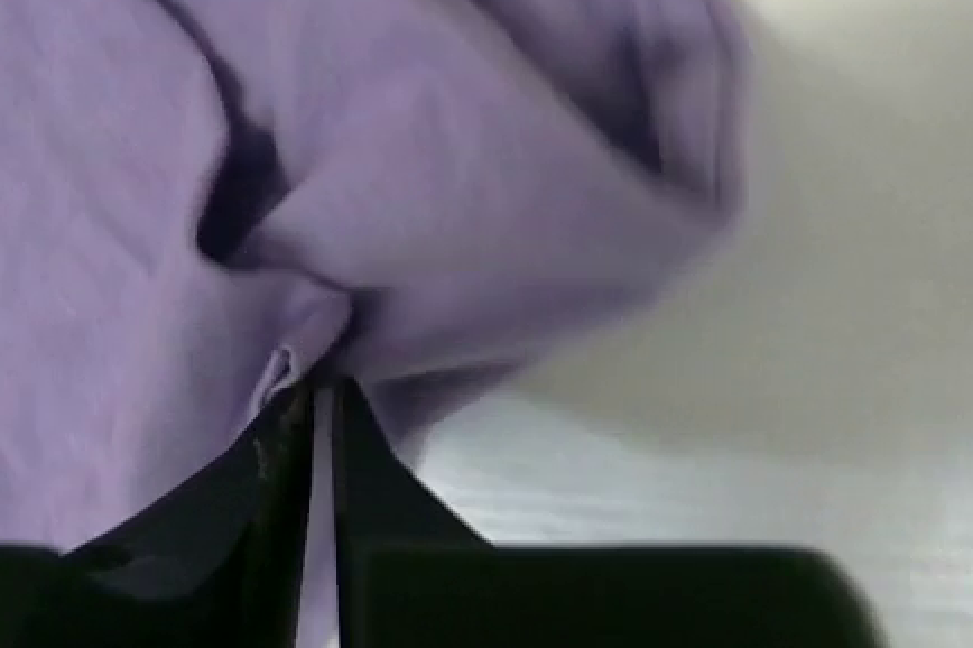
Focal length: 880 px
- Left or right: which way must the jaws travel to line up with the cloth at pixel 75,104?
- left
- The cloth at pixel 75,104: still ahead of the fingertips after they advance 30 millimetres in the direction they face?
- yes
